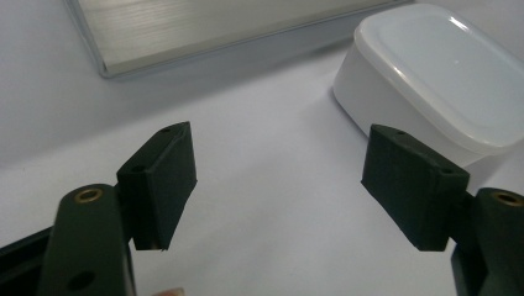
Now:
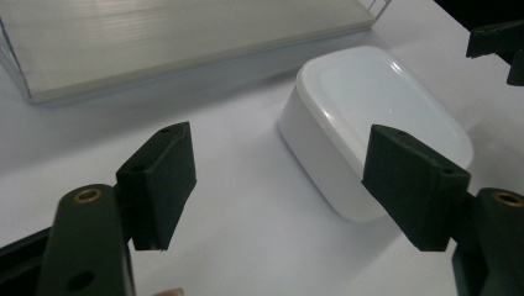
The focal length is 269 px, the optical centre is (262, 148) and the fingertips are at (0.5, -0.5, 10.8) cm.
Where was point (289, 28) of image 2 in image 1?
[335, 1]
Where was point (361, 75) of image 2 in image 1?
[422, 30]
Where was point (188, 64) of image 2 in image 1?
[238, 39]
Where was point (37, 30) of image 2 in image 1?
[106, 12]
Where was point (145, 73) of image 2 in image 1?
[199, 48]
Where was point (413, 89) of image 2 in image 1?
[479, 42]
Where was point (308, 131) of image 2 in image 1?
[369, 90]
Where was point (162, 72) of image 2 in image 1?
[214, 47]
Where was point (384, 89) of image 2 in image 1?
[448, 42]
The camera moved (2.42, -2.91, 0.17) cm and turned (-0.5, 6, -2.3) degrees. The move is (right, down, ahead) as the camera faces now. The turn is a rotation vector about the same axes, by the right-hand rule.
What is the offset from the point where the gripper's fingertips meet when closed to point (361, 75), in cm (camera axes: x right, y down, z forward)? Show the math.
In image 1: (422, 30)
Lens distortion: small
Without the rotation = (422, 30) rotated by (0.5, -6, 2.3) degrees = (391, 39)
Parallax in y = 39 - 75 = -36 px
Pixels from centre = 39 - 148 = -109 px
Depth = (focal length · move down - pixels from centre · move ahead) / parallax = (269 · (-2.91) - (-109) · 0.17) / (-36) = (-782.79 - (-18.53)) / (-36) = -764.26 / (-36) = 21.2 cm
Right of the camera = (x - centre x) · depth / focal length = (361 - 262) · 21.2 / 269 = 7.8 cm
Down from the camera = (y - centre y) · depth / focal length = (75 - 148) · 21.2 / 269 = -5.8 cm
From the fingertips = (right, down, depth) - fingertips = (7.8, -5.8, 21.2) - (0.5, -0.5, 10.8) = (7.3, -5.3, 10.4) cm
If I closed now, would that point be between the fingertips? no
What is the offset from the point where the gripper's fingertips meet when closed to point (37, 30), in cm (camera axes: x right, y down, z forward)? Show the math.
In image 1: (106, 12)
Lens distortion: small
Without the rotation = (106, 12) rotated by (0.5, -6, 2.3) degrees = (71, -8)
Parallax in y = -8 - 30 = -38 px
Pixels from centre = -8 - 148 = -156 px
Depth = (focal length · move down - pixels from centre · move ahead) / parallax = (269 · (-2.91) - (-156) · 0.17) / (-38) = (-782.79 - (-26.52)) / (-38) = -756.27 / (-38) = 19.9 cm
Right of the camera ≈ -16.8 cm
Down from the camera ≈ -8.8 cm
From the fingertips = (right, down, depth) - fingertips = (-16.8, -8.8, 19.9) - (0.5, -0.5, 10.8) = (-17.3, -8.3, 9.1) cm
If I closed now, would that point be between the fingertips? no
